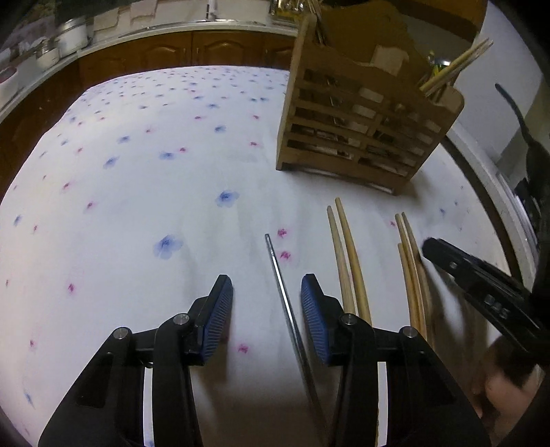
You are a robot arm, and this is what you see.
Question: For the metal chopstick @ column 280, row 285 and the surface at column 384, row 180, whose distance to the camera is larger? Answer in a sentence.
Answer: Depth comparison of the metal chopstick @ column 280, row 285 and the surface at column 384, row 180: the farther is the surface at column 384, row 180.

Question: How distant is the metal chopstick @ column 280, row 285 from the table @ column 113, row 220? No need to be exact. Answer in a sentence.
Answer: The metal chopstick @ column 280, row 285 lies at a distance from the table @ column 113, row 220 of about 0.13 m.

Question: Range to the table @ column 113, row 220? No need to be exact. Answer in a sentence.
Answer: The distance between the lens and the table @ column 113, row 220 is 0.13 m.

